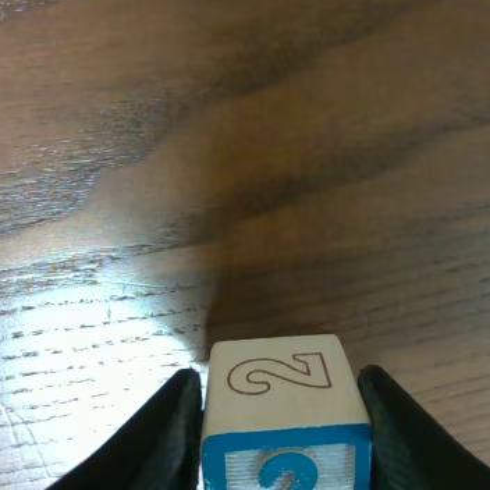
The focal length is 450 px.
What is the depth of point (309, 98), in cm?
9.0
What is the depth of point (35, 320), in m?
0.099
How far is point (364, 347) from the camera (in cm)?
10.7
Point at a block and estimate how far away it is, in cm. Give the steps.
Pixel: (286, 439)
Edge pixels: (205, 412), (366, 412)
Apparent size = 366 - 205 = 161 px
Physical size: about 2.8 cm
Depth = focal length * physical size / apparent size = 450 * 2.8 / 161 = 7.8 cm
